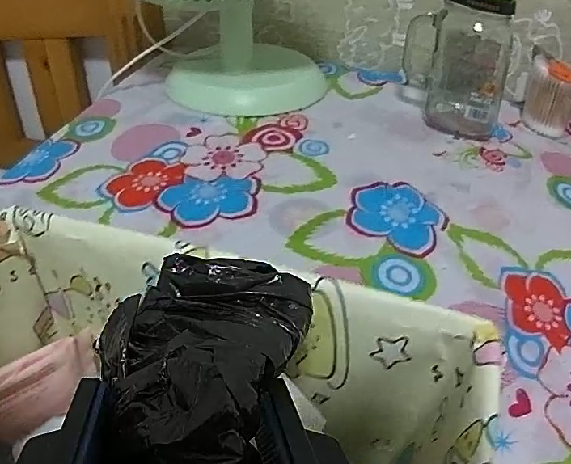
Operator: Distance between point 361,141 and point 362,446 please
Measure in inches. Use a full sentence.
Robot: The real-world distance between point 361,141 and point 362,446 is approximately 12.0 in.
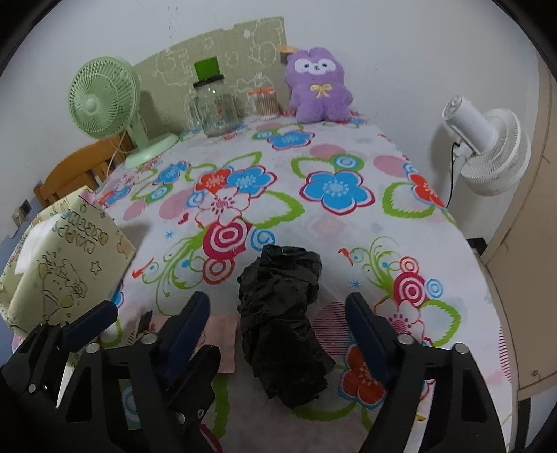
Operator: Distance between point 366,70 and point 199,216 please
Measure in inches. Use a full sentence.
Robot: The real-world distance between point 366,70 and point 199,216 is approximately 21.9 in.
